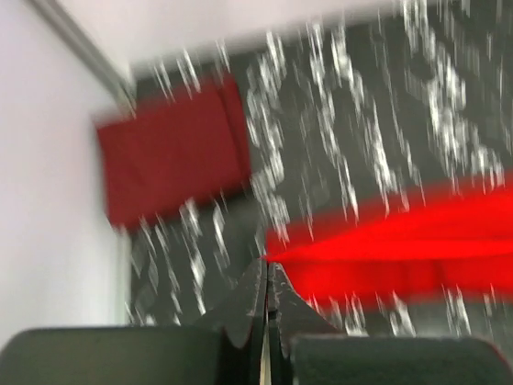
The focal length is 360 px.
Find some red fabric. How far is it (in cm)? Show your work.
Position in the image: (474, 241)
Edge pixels: (412, 195), (432, 297)
Span in pixels = √((432 − 412)² + (297 − 195)²) = 104 px
True span ≈ 13.9 cm
Depth = focal length × true span / span in pixels = 360 × 13.9 / 104 = 48.1 cm
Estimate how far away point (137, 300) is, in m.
0.52
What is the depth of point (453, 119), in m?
0.52
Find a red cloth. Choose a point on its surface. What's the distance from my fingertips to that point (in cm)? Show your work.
Where the fingertips would meet: pixel (268, 270), depth ≈ 14.9 cm
Red cloth: pixel (183, 149), depth ≈ 56.1 cm
Ahead = object depth − fingertip depth = 56.1 − 14.9 = 41.2 cm
Right of the fingertips ≈ -13.9 cm
Down from the fingertips ≈ -13.6 cm
Straight-line distance = √(ahead² + right² + down²) = √(41.2² + (-13.9)² + (-13.6)²) = 45.6 cm
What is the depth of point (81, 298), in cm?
49.3
